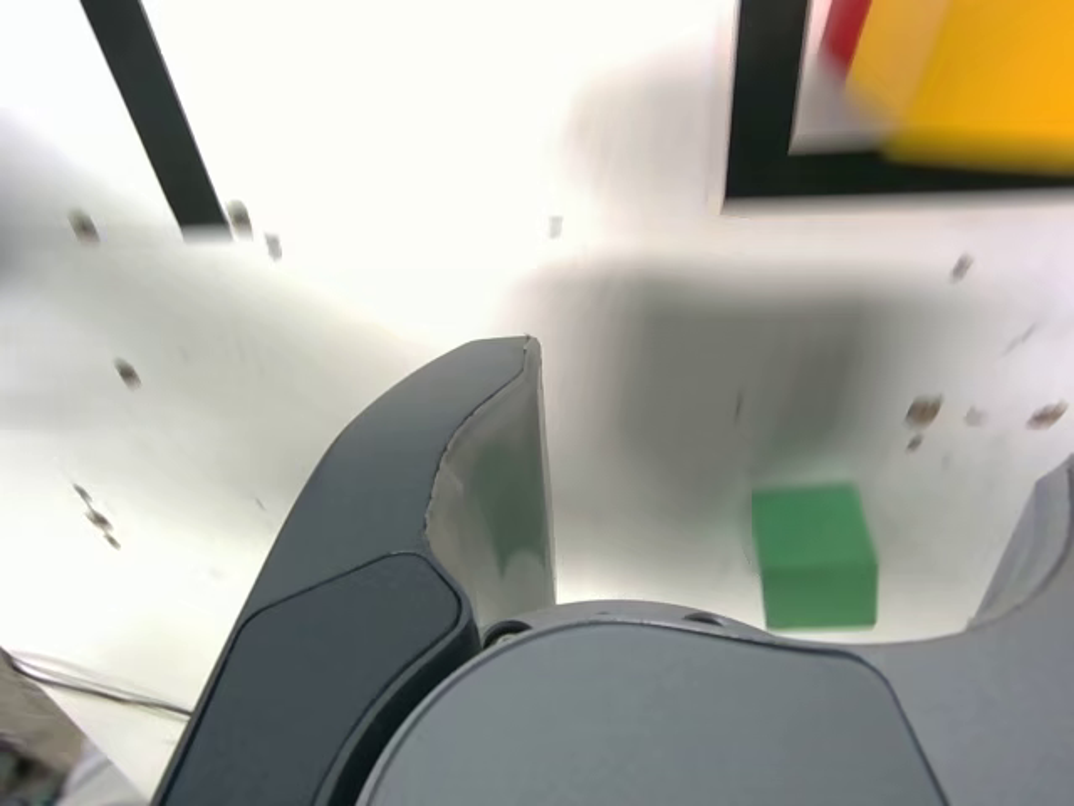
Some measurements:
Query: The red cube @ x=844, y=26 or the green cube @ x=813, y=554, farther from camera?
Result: The green cube.
